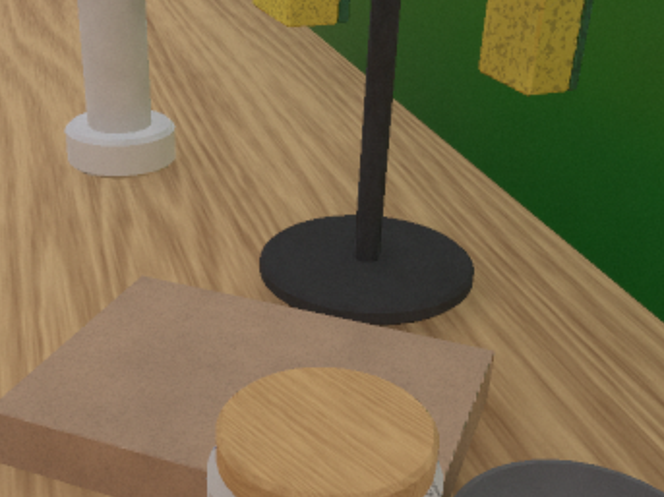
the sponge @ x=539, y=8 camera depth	590 mm
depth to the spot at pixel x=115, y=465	447 mm
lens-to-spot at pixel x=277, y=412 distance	331 mm
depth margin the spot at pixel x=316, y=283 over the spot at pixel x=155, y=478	201 mm
